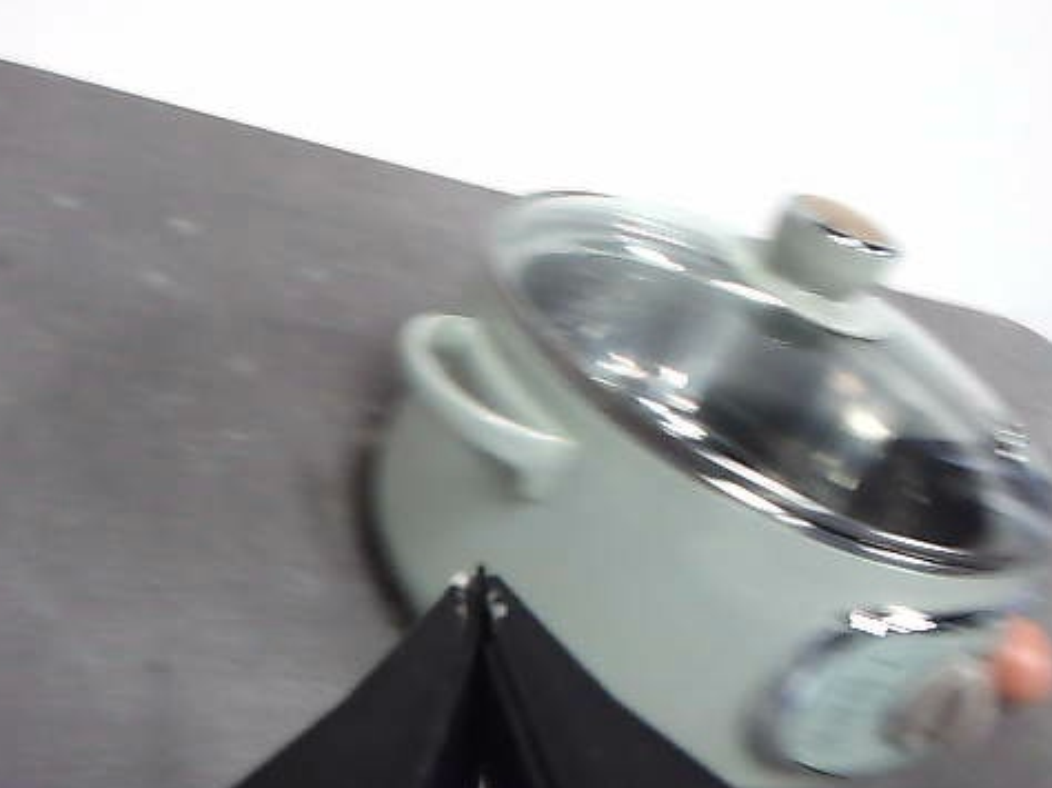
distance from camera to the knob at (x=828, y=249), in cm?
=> Approx. 34.8 centimeters.
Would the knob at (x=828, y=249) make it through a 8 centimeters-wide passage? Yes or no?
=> Yes.
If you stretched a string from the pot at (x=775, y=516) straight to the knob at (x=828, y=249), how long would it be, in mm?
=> Approx. 112 millimeters.
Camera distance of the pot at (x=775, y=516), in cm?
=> Approx. 28.4 centimeters.
